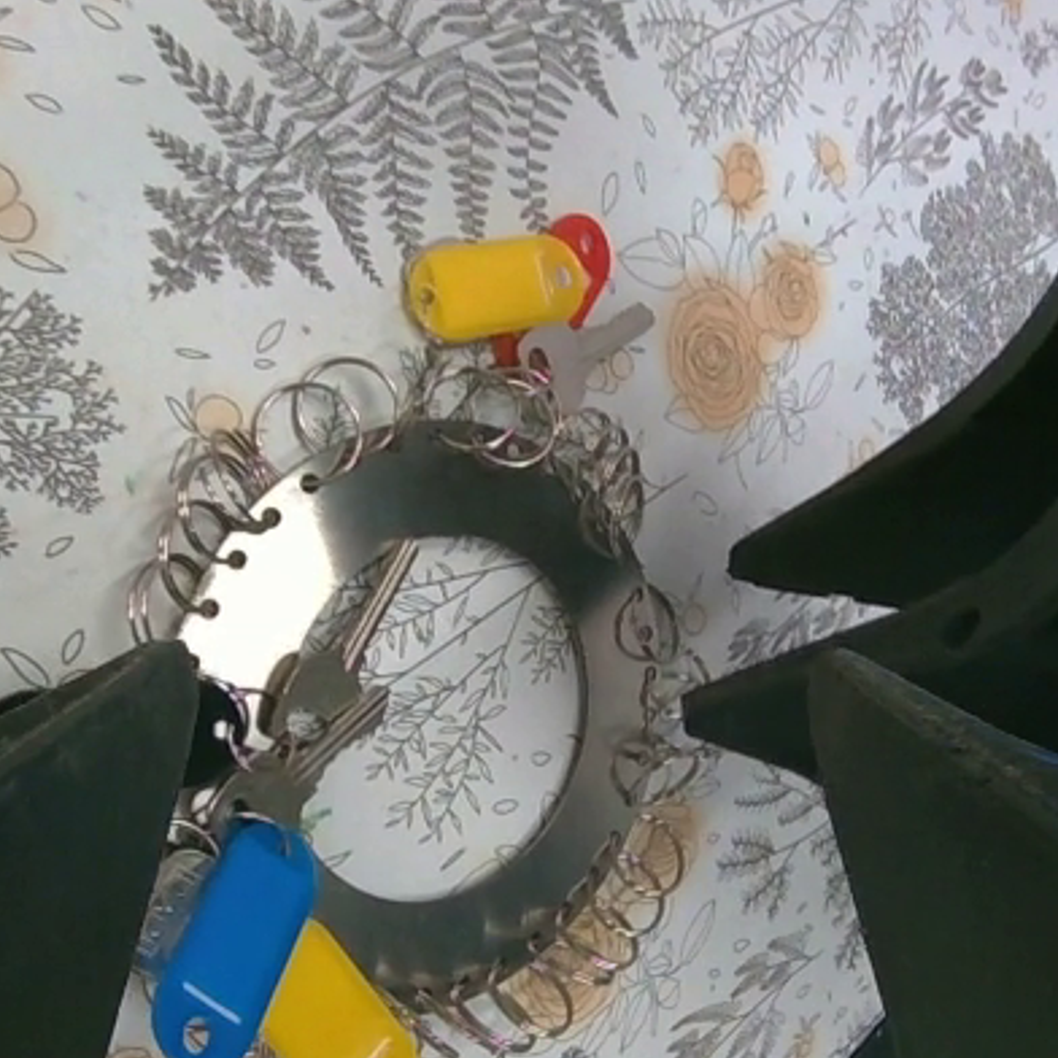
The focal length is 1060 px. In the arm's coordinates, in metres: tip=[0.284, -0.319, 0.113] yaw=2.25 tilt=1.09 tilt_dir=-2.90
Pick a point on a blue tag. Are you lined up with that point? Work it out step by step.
Blue tag: pixel (225, 964)
Going straight down, the gripper lands at: (229, 646)
Gap right in the image: about -0.008 m
Gap up in the image: about -0.058 m
Image right, in the arm's axes = (cos(yaw), sin(yaw)) = (cos(2.25), sin(2.25)) = (-0.628, 0.778)
Image up, in the arm's axes = (-sin(yaw), cos(yaw)) = (-0.778, -0.628)
Move = gap right * image right + gap up * image up = -0.008 * (-0.628, 0.778) + (-0.058) * (-0.778, -0.628) = (0.050, 0.030) m
New position = tip + move = (0.284, -0.319) + (0.050, 0.030) = (0.334, -0.289) m
Distance to move = sqrt(0.050^2 + 0.030^2) = 0.058 m
Lined up (within 0.02 m)? 0.058 >= 0.02, so no
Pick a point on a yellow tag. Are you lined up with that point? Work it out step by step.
Yellow tag: pixel (333, 1032)
Going straight down, the gripper lands at: (229, 646)
Gap right in the image: about 0.016 m
Gap up in the image: about -0.077 m
Image right, in the arm's axes = (cos(yaw), sin(yaw)) = (cos(2.25), sin(2.25)) = (-0.628, 0.778)
Image up, in the arm's axes = (-sin(yaw), cos(yaw)) = (-0.778, -0.628)
Move = gap right * image right + gap up * image up = 0.016 * (-0.628, 0.778) + (-0.077) * (-0.778, -0.628) = (0.050, 0.061) m
New position = tip + move = (0.284, -0.319) + (0.050, 0.061) = (0.334, -0.258) m
Distance to move = sqrt(0.050^2 + 0.061^2) = 0.079 m
Lined up (within 0.02 m)? 0.079 >= 0.02, so no
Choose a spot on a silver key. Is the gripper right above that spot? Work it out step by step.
Silver key: pixel (557, 349)
Going straight down, the gripper lands at: (229, 646)
Gap right in the image: about 0.084 m
Gap up in the image: about 0.074 m
Image right, in the arm's axes = (cos(yaw), sin(yaw)) = (cos(2.25), sin(2.25)) = (-0.628, 0.778)
Image up, in the arm's axes = (-sin(yaw), cos(yaw)) = (-0.778, -0.628)
Move = gap right * image right + gap up * image up = 0.084 * (-0.628, 0.778) + 0.074 * (-0.778, -0.628) = (-0.110, 0.019) m
New position = tip + move = (0.284, -0.319) + (-0.110, 0.019) = (0.174, -0.300) m
Distance to move = sqrt((-0.110)^2 + 0.019^2) = 0.112 m
Lined up (within 0.02 m)? 0.112 >= 0.02, so no
